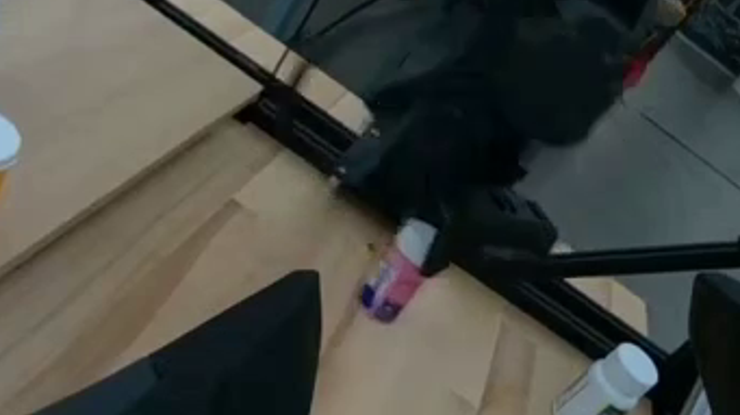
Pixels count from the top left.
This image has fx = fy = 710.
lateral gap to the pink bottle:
Left 2.4 in.
